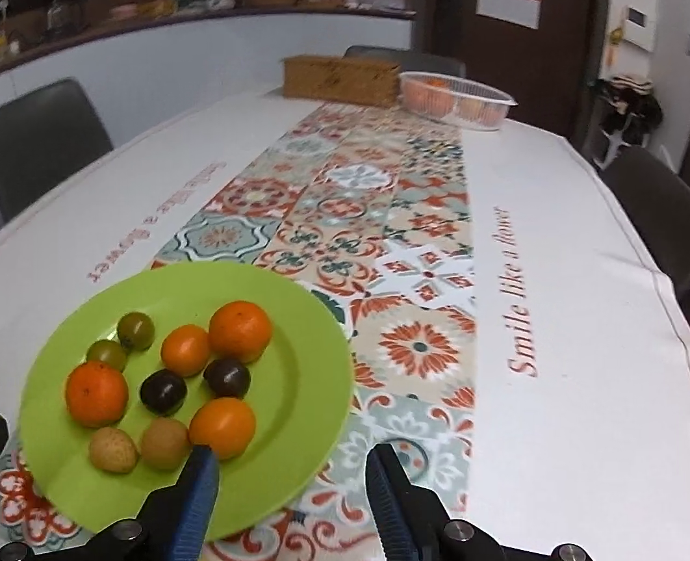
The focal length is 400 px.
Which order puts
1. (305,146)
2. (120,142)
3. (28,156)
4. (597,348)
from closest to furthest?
(597,348), (305,146), (28,156), (120,142)

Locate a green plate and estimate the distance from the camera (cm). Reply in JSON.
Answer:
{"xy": [313, 367], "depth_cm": 24.0}

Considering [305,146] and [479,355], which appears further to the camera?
[305,146]

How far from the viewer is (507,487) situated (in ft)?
0.657

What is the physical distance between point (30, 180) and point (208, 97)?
109.8cm

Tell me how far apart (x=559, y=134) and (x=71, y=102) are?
231.0cm

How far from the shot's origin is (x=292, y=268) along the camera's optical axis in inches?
13.51

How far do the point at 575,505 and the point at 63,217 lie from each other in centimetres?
60.2

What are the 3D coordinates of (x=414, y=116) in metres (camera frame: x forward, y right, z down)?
(0.806, 0.156, -0.356)

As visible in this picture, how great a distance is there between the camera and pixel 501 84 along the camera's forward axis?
1.935m

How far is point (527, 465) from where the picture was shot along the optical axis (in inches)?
8.37

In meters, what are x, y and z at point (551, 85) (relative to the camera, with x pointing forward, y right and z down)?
(1.846, 1.171, -1.127)

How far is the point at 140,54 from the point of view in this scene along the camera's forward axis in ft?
3.795

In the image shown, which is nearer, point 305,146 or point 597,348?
point 597,348

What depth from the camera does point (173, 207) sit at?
0.430 m

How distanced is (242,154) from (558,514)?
22.46 inches

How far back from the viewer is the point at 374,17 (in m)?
1.508

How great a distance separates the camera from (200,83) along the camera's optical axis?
1.573 metres
